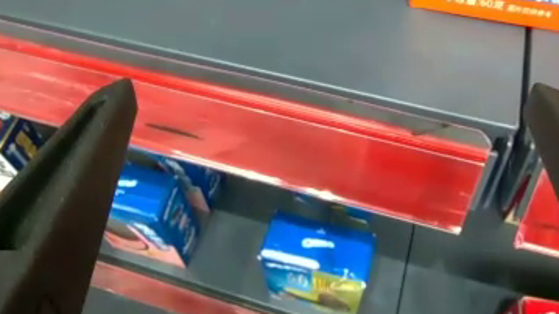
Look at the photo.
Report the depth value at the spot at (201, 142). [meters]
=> 0.232
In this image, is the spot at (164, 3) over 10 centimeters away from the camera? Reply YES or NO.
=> YES
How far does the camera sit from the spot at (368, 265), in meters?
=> 0.463
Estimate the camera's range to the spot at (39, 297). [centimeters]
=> 7.7
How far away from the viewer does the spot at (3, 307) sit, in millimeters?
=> 69
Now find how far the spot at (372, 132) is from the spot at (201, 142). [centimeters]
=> 8.0
